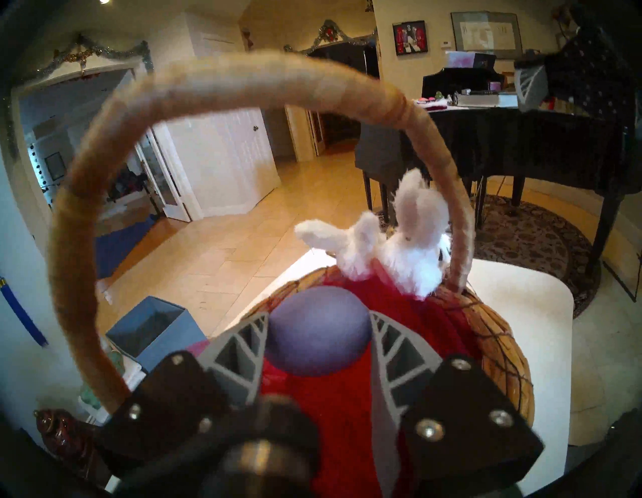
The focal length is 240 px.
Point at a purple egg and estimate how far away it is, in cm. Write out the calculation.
Position in the image: (321, 334)
Edges: (317, 375), (319, 286)
Apparent span = sqrt((319 - 317)**2 + (375 - 286)**2) = 89 px
Physical span ~ 4.0 cm
Distance from the camera = focal length * physical span / apparent span = 240 * 4.0 / 89 = 10.8 cm
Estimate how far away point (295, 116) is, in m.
4.24
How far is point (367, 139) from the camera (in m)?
1.34
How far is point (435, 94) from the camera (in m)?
1.20
